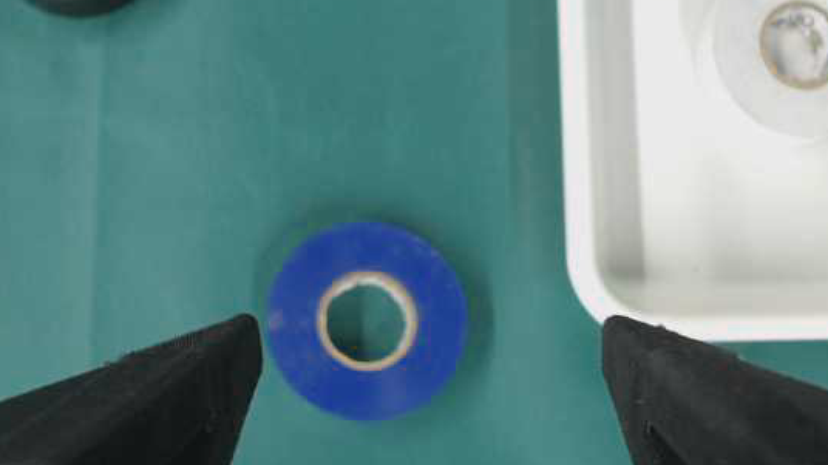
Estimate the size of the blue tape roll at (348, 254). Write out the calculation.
Physical span ≈ 7.3 cm
Opposite edges: (268, 321), (465, 321)
Apparent span = 465 - 268 = 197 px
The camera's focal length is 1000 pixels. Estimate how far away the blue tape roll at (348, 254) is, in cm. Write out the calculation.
Depth = focal length · physical span / apparent span = 1000 · 7.3 / 197 = 37.1 cm
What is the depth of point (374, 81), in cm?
39.7
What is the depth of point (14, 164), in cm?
37.5
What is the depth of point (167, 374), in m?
0.118
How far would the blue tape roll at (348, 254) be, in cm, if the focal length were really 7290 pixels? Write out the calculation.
Depth = focal length · physical span / apparent span = 7290 · 7.3 / 197 = 270.1 cm
